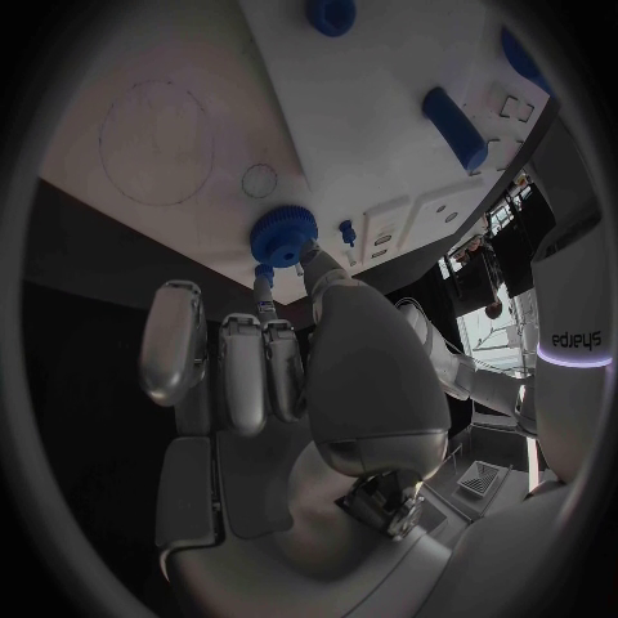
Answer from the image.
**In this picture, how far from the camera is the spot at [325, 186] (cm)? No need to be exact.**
11cm

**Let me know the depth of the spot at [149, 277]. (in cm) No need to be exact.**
13cm

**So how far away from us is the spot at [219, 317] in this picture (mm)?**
304mm

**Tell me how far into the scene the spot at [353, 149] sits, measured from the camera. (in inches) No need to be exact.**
3in

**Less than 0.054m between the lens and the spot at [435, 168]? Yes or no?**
no

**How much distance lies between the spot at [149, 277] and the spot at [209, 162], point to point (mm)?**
125mm

